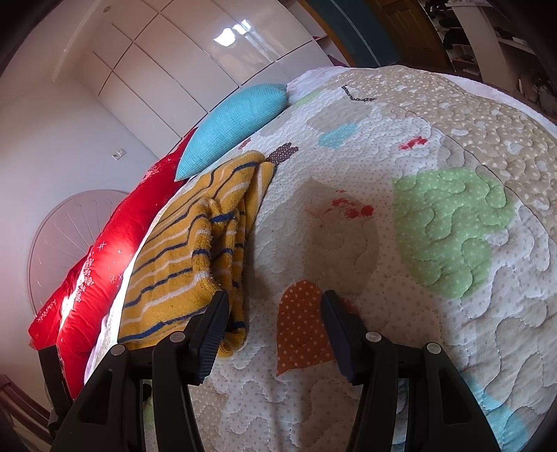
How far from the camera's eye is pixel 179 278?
0.154 m

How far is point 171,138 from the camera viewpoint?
6.614 ft

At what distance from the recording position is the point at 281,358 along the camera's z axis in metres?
0.108

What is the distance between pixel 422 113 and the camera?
145 mm

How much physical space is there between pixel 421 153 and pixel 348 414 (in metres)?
0.174

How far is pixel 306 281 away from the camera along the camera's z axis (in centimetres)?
13.3

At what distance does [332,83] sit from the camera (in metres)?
0.363

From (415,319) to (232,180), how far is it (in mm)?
212

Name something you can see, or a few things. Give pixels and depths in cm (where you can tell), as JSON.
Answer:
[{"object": "quilt", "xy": [434, 278], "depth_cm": 7.9}, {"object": "white headboard", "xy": [70, 236]}, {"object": "garment", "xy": [195, 250], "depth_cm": 16.0}]

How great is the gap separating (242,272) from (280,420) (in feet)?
0.412

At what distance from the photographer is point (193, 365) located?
0.065 m

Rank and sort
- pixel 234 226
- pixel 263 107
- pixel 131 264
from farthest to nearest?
pixel 131 264, pixel 263 107, pixel 234 226

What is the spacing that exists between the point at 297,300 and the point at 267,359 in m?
0.041

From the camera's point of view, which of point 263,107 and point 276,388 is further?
point 263,107

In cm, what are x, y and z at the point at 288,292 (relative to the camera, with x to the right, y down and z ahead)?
(0.9, 3.5, 13.7)

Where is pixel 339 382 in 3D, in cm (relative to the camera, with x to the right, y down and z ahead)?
(3.0, 6.6, 7.9)

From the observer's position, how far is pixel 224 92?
167.2cm

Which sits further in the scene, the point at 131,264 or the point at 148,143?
the point at 148,143
